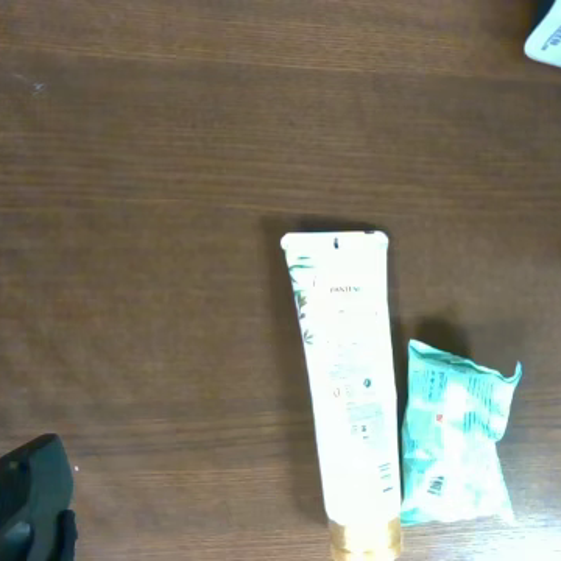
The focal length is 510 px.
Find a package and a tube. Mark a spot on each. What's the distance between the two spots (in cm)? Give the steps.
Package: at (458, 390), depth ≈ 32.9 cm
Tube: at (337, 259), depth ≈ 34.0 cm
Gap across the image ≈ 11.6 cm
Depth gap = 34.0 - 32.9 = 1.1 cm
Total distance = sqrt(gap across the image^2 + depth gap^2) = sqrt(11.6^2 + 1.1^2) = 11.7 cm
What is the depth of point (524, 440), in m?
0.377
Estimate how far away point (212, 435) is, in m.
0.346
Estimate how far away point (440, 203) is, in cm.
37.2
